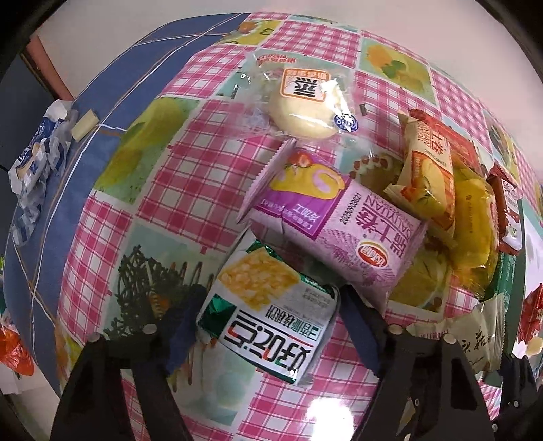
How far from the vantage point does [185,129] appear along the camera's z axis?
0.489 feet

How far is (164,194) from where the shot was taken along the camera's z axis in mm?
134

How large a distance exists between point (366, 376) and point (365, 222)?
0.103 metres

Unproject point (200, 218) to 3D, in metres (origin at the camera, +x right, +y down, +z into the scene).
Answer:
(-0.045, -0.009, 0.130)

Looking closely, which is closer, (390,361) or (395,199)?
(390,361)

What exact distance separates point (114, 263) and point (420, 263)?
225mm

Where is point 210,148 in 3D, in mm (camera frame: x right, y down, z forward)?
(-46, -64, 144)

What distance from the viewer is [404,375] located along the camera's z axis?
0.153 ft

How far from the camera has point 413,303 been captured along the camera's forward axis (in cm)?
11.6

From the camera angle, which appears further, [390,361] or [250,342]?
[250,342]

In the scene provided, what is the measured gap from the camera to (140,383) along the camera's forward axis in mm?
43

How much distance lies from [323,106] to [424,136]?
78 mm

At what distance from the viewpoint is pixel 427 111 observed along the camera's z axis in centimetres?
16.3

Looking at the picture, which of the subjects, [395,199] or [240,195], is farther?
[240,195]

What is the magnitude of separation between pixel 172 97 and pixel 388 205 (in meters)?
0.212

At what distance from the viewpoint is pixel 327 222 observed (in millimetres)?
94

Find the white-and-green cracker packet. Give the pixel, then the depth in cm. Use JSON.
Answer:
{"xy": [268, 314], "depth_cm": 9.2}

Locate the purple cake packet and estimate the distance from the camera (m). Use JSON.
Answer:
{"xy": [334, 224], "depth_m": 0.094}

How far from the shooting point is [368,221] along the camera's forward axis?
0.094 meters
